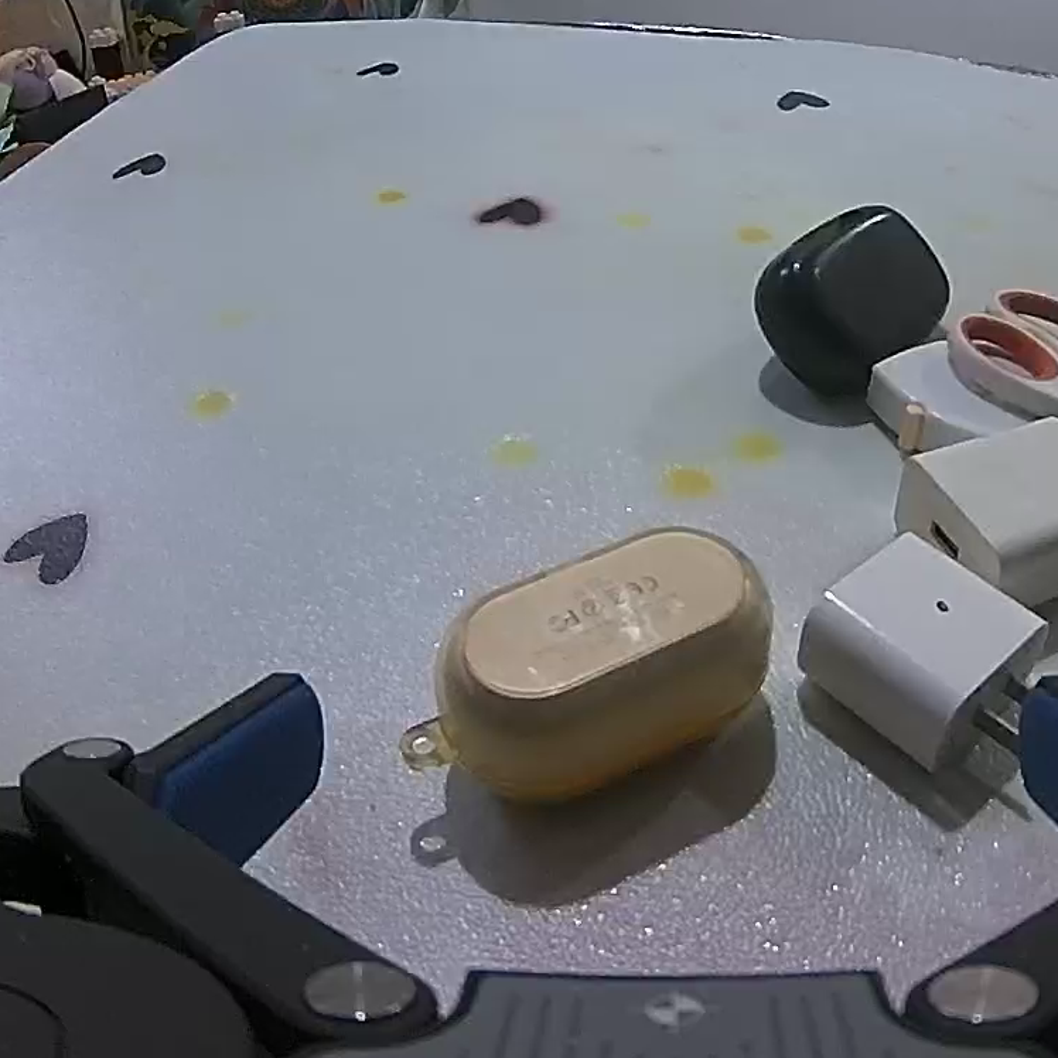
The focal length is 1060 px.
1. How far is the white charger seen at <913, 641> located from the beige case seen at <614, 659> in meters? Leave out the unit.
0.066
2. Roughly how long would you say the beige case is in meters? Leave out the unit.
0.073
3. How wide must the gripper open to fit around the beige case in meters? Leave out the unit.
0.045
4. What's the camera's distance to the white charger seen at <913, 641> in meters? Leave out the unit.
0.220
